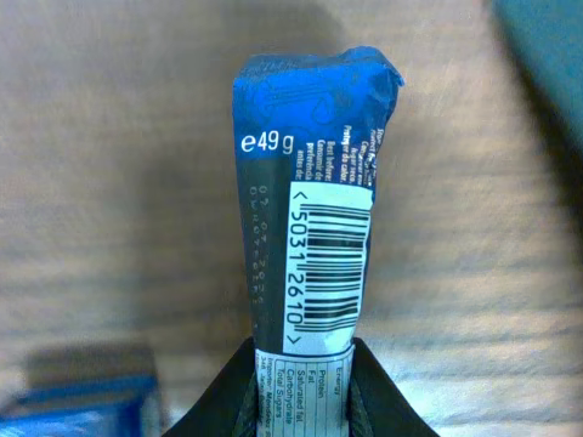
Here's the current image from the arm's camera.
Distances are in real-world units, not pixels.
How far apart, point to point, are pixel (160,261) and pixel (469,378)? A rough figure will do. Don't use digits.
ten centimetres
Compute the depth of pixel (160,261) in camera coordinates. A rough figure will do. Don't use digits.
twelve centimetres
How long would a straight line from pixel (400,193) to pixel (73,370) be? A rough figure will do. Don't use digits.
eleven centimetres
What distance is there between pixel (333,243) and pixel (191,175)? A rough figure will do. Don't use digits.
six centimetres
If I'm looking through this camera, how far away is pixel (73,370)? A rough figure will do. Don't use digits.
twelve centimetres
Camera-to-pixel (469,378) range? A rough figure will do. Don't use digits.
twelve centimetres
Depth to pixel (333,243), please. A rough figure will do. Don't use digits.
eight centimetres
